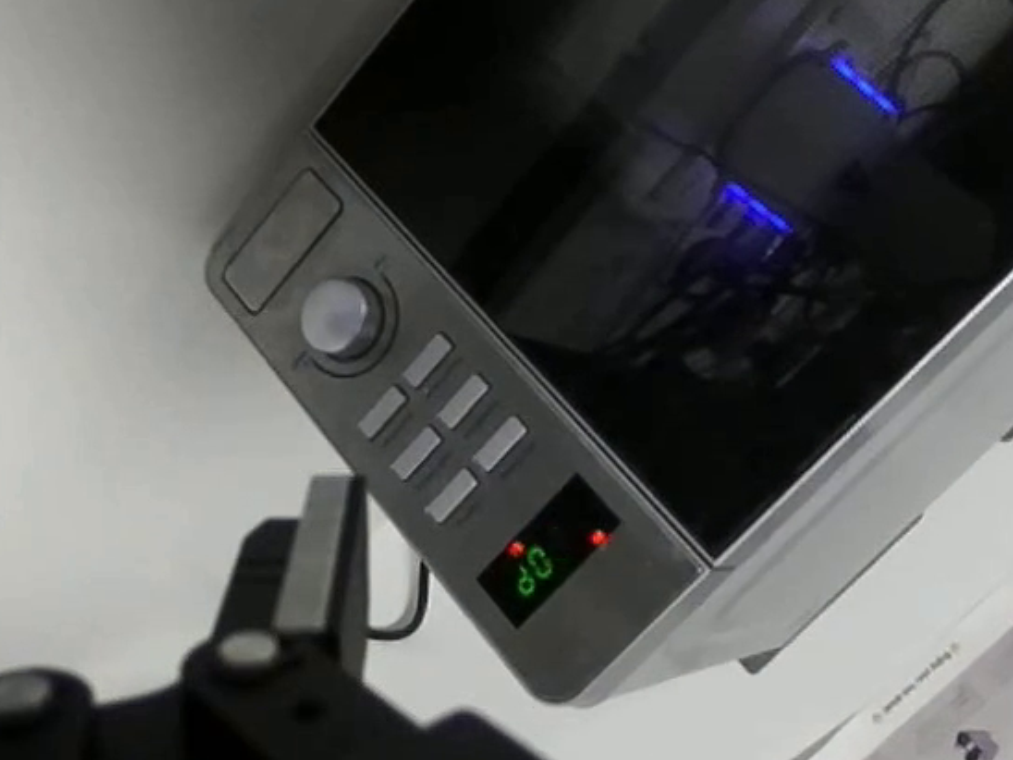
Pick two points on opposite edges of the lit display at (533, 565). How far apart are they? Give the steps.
Physical size ≈ 5.1 cm
Edges: (494, 604), (602, 500)
Size in the image = √((602 - 494)² + (604 - 500)²) = 150 px
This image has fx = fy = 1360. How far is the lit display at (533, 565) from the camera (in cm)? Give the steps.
Depth = focal length × physical size / size in the image = 1360 × 5.1 / 150 = 46.2 cm
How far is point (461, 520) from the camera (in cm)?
46.3
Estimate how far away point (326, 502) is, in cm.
14.6
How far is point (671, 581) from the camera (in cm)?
42.3
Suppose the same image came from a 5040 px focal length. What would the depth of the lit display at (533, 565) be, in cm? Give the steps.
Depth = focal length × physical size / size in the image = 5040 × 5.1 / 150 = 171.4 cm
